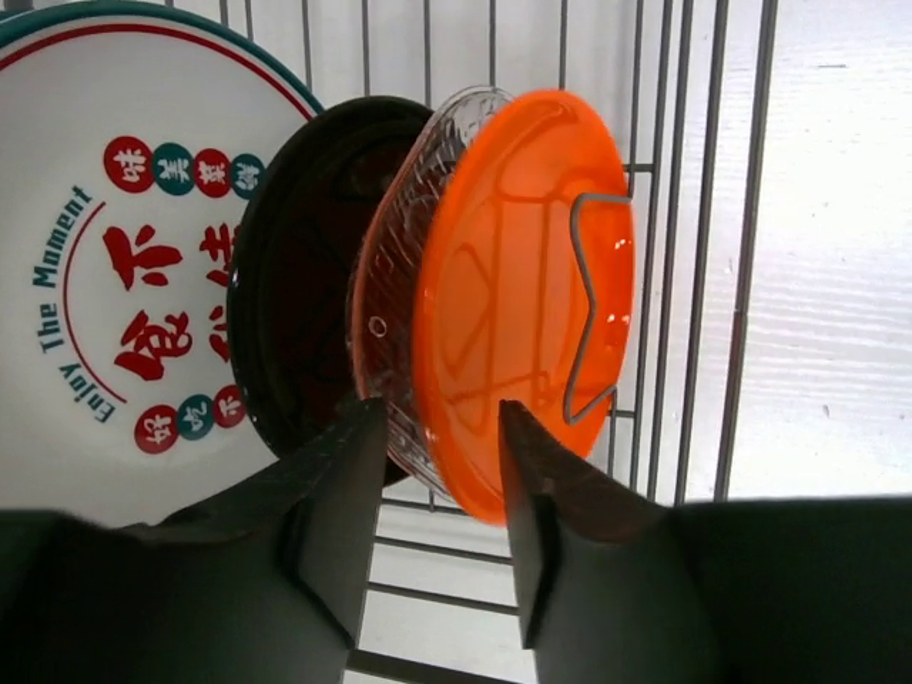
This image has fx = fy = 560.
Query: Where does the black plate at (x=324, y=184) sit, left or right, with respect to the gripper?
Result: Left, no doubt.
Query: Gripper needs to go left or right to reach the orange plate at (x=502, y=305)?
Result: I'm going with right.
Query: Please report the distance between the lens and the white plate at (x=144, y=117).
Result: It's roughly 185 millimeters from the lens.
